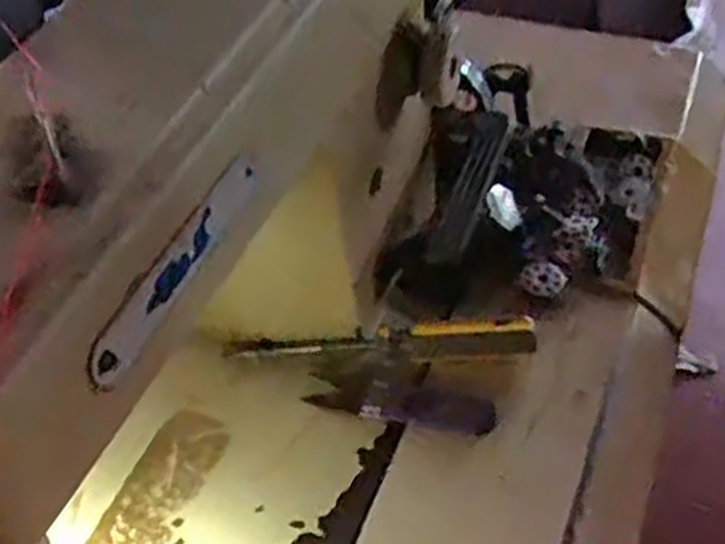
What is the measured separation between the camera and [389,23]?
0.454 metres

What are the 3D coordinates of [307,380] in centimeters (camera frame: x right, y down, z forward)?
(-2.9, 5.8, 49.9)

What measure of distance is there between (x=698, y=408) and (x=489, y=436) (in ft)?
3.386

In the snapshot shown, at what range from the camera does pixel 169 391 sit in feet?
1.656

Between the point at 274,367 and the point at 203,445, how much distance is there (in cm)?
5.8

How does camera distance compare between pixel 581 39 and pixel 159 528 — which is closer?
pixel 159 528

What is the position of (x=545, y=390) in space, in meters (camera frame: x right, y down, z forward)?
(0.096, 0.062, 0.482)

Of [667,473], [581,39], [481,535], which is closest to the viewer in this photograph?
[481,535]

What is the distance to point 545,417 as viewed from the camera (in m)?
0.472

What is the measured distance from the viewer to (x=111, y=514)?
17.91 inches

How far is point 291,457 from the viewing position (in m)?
0.472

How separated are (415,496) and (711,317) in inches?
45.19

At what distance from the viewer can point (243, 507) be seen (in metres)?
0.454

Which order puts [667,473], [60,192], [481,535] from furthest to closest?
[667,473] > [481,535] > [60,192]

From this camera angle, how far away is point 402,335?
50.2 cm

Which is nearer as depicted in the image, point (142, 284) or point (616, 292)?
point (142, 284)

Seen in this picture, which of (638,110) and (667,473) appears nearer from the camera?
(638,110)

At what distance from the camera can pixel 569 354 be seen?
1.644 ft

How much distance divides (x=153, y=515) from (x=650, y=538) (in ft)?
3.566

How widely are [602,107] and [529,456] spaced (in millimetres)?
374

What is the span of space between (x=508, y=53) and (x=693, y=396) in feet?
2.727

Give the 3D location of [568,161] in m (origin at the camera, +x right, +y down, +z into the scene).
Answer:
(0.131, -0.070, 0.597)

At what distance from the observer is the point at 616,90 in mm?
730
